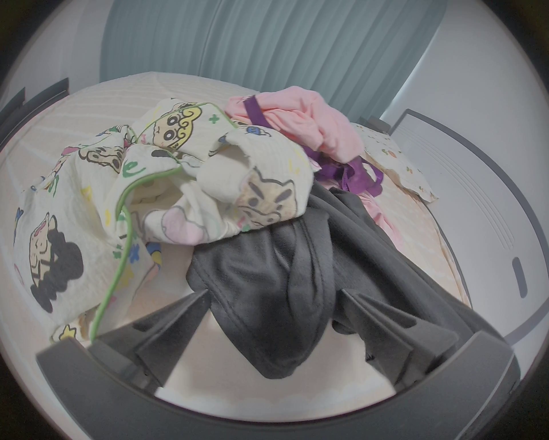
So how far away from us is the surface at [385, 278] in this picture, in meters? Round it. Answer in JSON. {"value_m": 0.09}
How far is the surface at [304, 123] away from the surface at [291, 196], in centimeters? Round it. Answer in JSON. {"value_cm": 9}
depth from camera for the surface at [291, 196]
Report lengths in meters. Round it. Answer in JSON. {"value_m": 0.09}
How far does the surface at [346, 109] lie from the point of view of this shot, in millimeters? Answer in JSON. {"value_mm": 1117}
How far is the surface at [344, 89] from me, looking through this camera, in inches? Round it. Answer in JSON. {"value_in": 38}
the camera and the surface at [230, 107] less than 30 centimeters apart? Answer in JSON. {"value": true}
